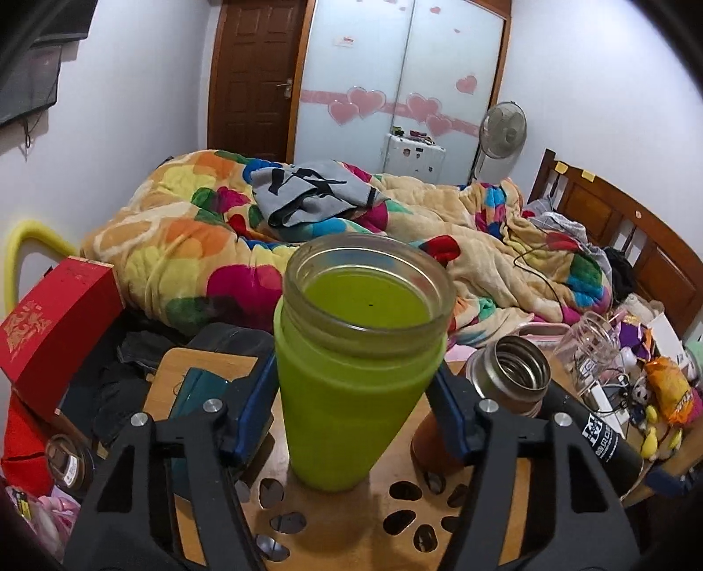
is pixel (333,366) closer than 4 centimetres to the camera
no

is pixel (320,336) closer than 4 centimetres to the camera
no

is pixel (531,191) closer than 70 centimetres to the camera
no

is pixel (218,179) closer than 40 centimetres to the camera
no

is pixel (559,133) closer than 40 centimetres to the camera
no

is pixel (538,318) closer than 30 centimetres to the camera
no

